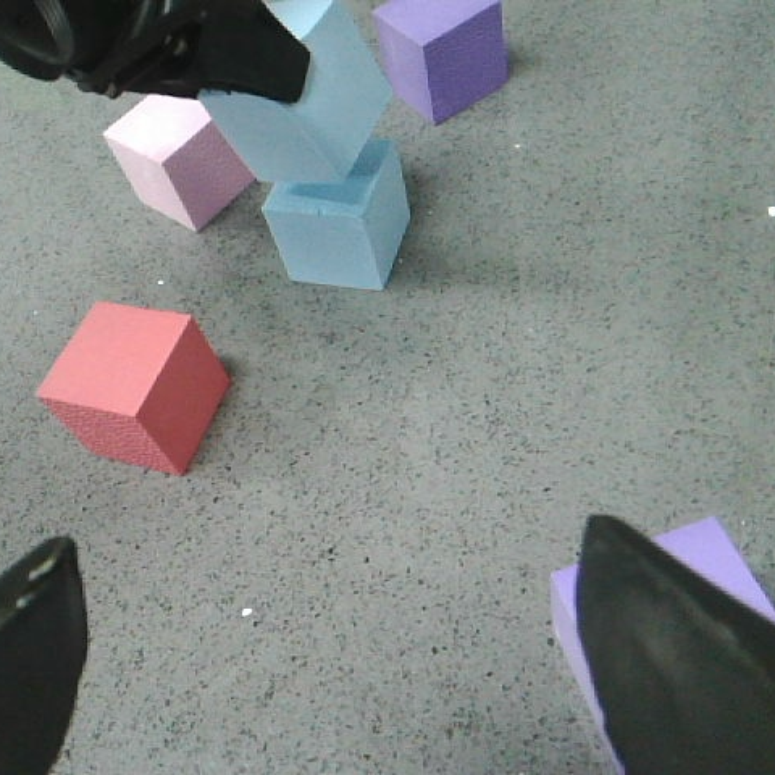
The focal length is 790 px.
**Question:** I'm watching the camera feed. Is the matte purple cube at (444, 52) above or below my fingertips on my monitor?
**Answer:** above

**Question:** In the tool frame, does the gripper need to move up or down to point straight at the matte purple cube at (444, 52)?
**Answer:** up

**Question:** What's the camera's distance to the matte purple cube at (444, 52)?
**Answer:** approx. 49.6 centimetres

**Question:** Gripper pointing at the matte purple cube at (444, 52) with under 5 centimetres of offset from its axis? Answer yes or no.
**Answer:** no

